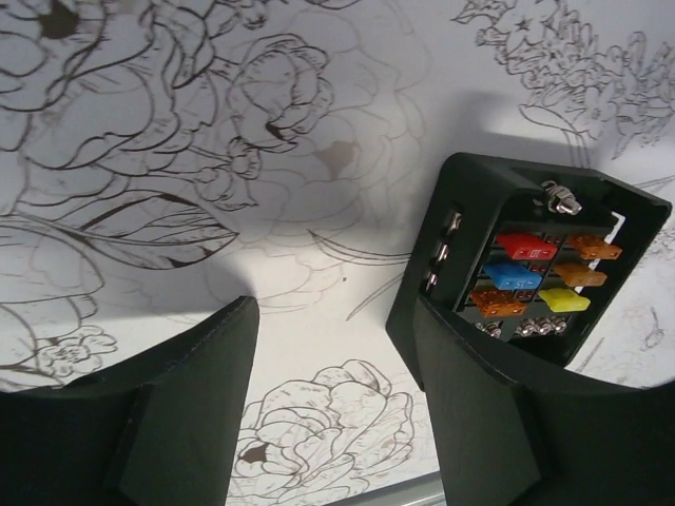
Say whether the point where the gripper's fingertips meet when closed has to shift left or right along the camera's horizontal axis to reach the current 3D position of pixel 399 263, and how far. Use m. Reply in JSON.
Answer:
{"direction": "right", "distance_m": 0.031}

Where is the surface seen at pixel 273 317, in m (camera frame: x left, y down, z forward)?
(0.025, 0.024, 0.160)

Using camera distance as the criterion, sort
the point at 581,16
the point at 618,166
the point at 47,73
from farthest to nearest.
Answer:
the point at 618,166 > the point at 581,16 > the point at 47,73

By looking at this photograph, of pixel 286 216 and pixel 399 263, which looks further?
pixel 399 263

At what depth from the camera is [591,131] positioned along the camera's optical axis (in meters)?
0.163

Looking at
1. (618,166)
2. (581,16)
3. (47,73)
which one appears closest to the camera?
(47,73)

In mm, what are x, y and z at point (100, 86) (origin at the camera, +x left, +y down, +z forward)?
(58, -41, 101)

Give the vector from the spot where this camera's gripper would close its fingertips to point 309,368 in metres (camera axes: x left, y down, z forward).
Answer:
(0.006, 0.033, 0.034)

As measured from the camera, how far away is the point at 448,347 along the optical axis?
4.08 inches

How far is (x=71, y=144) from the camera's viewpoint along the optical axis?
0.105 m

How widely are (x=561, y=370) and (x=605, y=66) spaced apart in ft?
0.411

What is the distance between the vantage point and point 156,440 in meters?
0.068

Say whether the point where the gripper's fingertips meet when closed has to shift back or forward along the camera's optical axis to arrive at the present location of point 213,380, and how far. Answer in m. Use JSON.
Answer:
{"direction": "back", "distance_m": 0.050}

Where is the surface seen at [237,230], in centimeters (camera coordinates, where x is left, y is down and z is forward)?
(3.3, -0.8, 13.5)

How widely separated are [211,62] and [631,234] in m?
0.160

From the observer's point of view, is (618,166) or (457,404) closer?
(457,404)

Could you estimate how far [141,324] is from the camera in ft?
0.465

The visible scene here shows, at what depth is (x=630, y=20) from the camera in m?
0.142

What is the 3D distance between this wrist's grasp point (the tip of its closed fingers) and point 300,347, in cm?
3.4

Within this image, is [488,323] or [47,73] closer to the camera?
[47,73]

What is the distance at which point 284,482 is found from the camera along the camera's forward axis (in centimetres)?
22.8

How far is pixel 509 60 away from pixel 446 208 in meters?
0.052

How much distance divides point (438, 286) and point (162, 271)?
0.094 meters

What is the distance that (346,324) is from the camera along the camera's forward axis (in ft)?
0.576

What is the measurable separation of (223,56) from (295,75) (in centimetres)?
2.0

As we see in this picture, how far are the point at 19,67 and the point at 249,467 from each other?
0.193 m

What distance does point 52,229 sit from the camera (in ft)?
0.376
